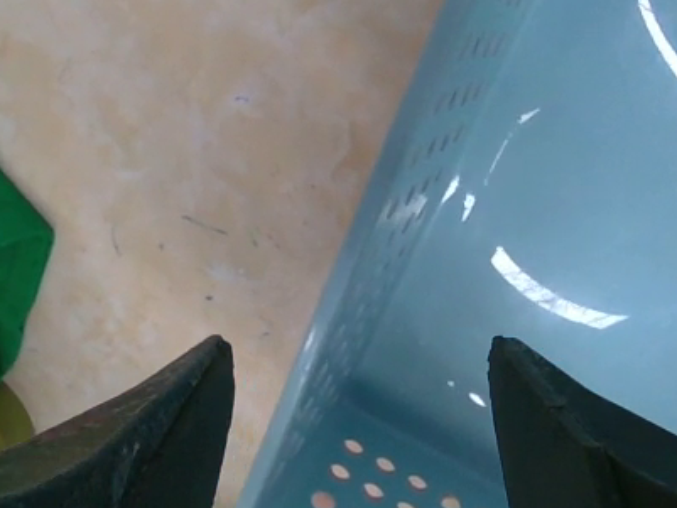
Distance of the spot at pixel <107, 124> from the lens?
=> 32.7 cm
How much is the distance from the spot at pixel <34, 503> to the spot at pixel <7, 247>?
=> 34.1 cm
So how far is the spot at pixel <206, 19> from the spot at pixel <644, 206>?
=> 19.6 cm
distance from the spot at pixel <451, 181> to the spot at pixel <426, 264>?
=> 3.6 cm
